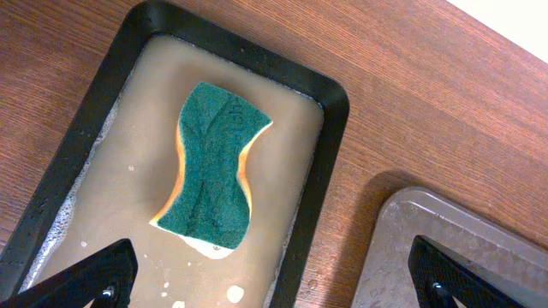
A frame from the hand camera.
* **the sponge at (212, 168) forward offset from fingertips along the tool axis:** 11.4 cm
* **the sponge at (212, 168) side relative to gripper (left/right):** Left
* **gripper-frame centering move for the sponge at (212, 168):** Left: 4.6 cm and down: 3.0 cm
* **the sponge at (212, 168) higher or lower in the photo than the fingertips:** Higher
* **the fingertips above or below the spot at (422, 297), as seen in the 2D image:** Above
